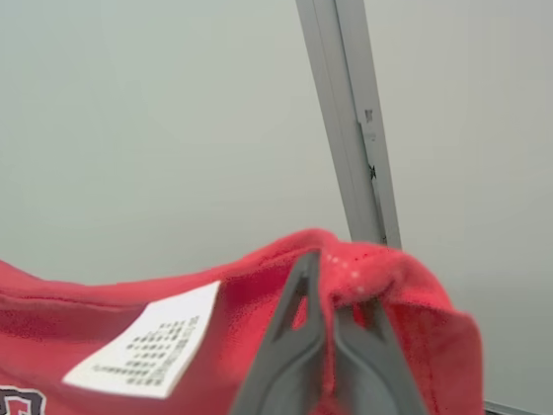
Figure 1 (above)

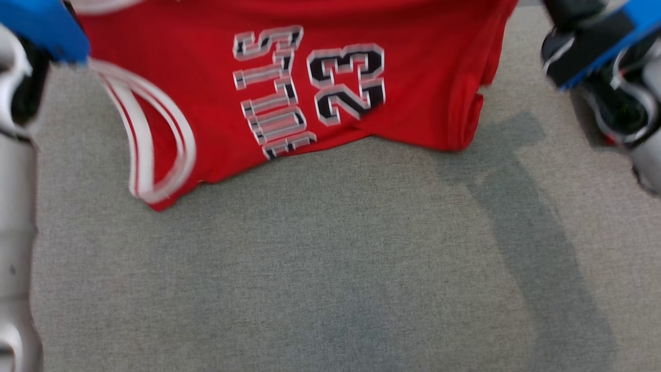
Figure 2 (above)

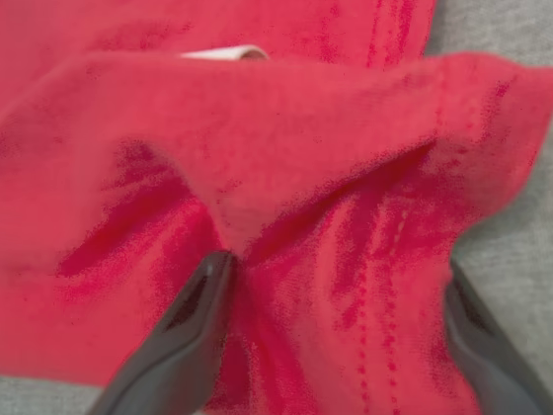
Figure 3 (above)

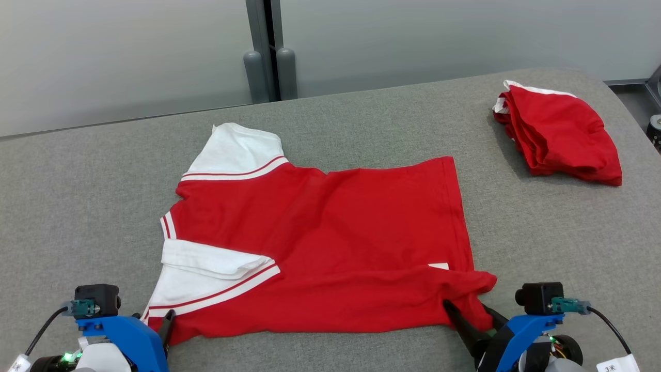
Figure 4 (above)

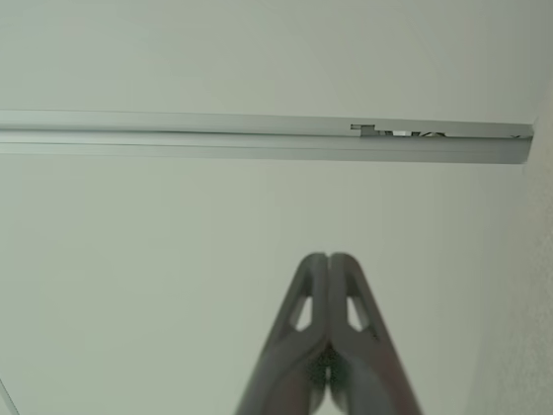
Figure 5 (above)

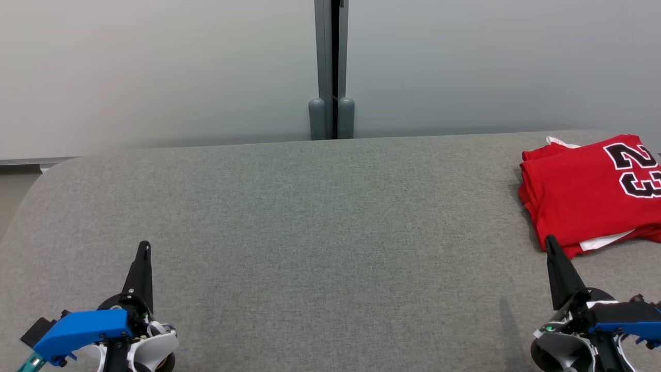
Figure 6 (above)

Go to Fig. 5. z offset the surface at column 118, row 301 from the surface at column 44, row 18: 26.7 cm
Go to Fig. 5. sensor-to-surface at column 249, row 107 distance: 73.4 cm
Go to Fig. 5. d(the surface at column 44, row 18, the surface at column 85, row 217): 32.3 cm
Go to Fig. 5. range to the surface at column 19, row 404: 120.2 cm
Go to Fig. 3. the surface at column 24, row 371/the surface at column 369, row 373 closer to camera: the surface at column 369, row 373
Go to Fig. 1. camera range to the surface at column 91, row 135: 75.4 cm
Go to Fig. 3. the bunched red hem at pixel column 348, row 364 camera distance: 8.8 cm
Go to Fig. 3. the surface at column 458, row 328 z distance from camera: 7.9 cm
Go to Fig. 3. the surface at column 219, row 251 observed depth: 10.5 cm
